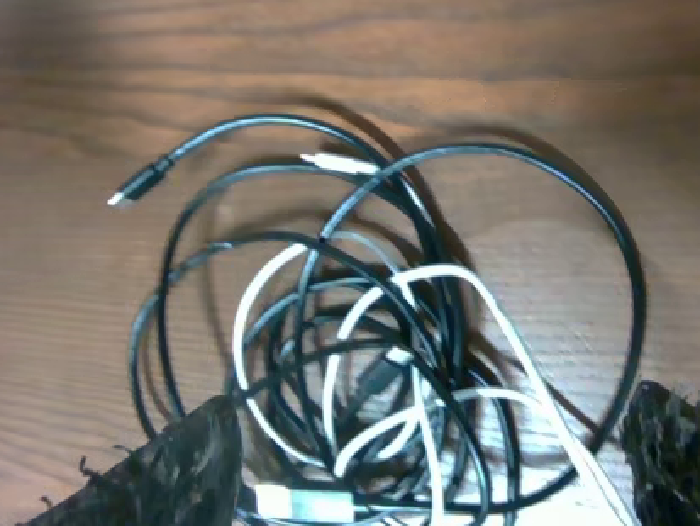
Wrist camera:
Prompt: closer to camera: the spot at pixel (158, 5) or the spot at pixel (697, 16)?
Response: The spot at pixel (697, 16) is closer to the camera.

Prompt: How far is the spot at pixel (453, 352) from me, looking through this camera?
Response: 8.7 inches from the camera.

Prompt: I want to know how far the spot at pixel (453, 477) is from the spot at pixel (158, 5).
Response: Approximately 10.4 inches.

Prompt: How much further away from here is the spot at pixel (443, 92) than the spot at pixel (661, 414)?
Response: By about 5.7 inches.

Prompt: distance from camera to the spot at pixel (77, 94)?
Response: That's 12.2 inches.

Prompt: How far off is the spot at pixel (453, 477) from whoever took this picture?
Response: Its depth is about 8.8 inches.

